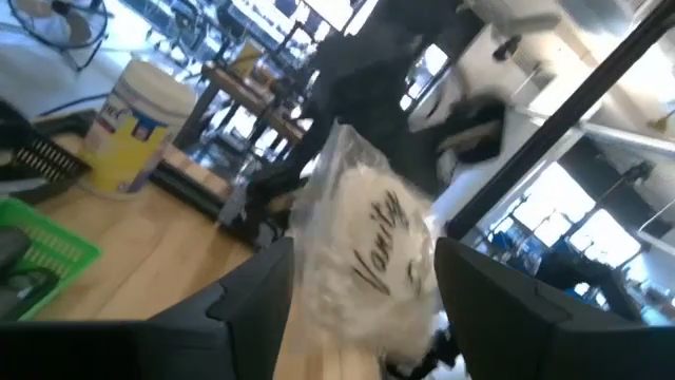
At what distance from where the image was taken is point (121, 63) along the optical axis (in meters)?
3.14

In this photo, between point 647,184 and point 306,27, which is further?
point 647,184

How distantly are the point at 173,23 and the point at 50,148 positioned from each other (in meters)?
3.96

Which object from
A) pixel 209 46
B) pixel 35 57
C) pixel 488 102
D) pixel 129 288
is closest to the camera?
pixel 488 102

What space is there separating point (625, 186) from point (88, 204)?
19.046 ft

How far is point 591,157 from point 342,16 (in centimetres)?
369.6

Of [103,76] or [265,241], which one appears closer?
[265,241]

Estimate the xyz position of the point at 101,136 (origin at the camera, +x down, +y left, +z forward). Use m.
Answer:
(-0.083, 0.349, 0.497)

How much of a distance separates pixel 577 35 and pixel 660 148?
132.5cm

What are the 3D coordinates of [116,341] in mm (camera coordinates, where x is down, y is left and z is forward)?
(15, 22, 34)

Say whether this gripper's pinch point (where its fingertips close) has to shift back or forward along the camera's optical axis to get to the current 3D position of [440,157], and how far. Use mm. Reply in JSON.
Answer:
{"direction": "forward", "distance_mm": 128}

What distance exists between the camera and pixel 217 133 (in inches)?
113.83

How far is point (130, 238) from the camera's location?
51.1cm

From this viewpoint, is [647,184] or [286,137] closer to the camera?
[286,137]

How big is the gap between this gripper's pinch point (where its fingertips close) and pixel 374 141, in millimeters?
135

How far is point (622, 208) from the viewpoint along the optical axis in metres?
4.58

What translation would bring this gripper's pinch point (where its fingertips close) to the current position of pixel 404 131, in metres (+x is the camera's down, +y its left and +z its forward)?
(-0.060, -0.033, 0.119)

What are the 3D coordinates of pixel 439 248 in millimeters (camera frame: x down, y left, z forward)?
(17, -30, 103)

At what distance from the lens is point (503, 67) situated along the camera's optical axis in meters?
4.04

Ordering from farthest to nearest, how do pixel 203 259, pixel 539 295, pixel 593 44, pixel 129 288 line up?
pixel 593 44, pixel 203 259, pixel 129 288, pixel 539 295

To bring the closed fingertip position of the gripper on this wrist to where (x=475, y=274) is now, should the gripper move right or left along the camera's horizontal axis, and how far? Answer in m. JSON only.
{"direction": "right", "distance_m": 0.022}

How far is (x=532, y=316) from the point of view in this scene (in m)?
0.06

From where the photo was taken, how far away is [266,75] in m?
2.16

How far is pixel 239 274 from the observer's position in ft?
0.25

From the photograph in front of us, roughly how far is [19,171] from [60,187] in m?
0.05

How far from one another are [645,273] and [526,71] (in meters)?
3.03

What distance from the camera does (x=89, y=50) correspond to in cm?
261.1
